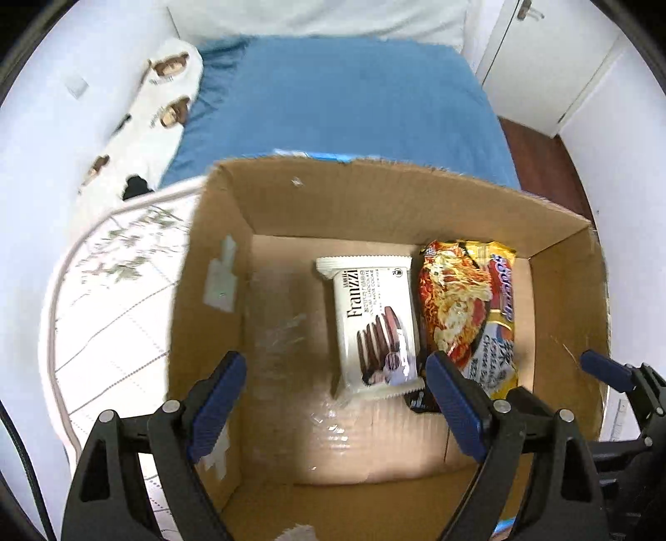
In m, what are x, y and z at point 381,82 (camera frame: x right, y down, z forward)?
(0.165, -0.672, 0.667)

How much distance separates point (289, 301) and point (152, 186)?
706mm

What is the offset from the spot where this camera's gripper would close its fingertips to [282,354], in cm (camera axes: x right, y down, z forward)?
(-3.9, 2.4, 6.4)

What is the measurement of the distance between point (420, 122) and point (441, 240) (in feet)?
2.051

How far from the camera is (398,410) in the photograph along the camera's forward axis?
0.188 meters

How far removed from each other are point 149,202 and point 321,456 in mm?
348

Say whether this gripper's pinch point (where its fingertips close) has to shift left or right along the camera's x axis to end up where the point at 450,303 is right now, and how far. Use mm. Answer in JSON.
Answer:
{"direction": "right", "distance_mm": 92}

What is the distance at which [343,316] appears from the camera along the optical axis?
0.183 meters

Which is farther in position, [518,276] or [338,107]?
[338,107]

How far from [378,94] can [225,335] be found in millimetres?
828

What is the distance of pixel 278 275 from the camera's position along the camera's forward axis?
0.208 meters

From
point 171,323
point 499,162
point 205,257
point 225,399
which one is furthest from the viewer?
point 499,162

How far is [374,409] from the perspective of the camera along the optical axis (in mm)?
188

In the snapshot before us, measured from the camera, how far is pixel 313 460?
174mm

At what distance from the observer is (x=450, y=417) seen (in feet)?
0.277

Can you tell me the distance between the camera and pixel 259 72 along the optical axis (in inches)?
27.45

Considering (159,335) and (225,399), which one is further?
(159,335)

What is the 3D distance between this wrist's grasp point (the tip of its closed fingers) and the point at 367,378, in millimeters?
58

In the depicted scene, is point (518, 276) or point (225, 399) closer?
point (225, 399)

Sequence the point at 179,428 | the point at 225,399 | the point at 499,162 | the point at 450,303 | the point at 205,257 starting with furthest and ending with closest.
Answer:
the point at 499,162, the point at 450,303, the point at 205,257, the point at 225,399, the point at 179,428

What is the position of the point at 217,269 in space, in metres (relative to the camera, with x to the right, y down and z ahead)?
(-0.077, -0.007, 0.160)

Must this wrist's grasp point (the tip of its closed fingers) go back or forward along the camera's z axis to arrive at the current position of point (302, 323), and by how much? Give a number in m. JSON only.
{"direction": "forward", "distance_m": 0.070}

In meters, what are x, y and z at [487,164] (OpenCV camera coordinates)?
(0.452, -0.339, 0.592)

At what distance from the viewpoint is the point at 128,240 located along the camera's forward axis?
215mm

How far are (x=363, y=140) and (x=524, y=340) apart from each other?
1.996 ft

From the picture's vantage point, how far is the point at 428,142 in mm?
608

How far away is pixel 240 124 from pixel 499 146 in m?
0.825
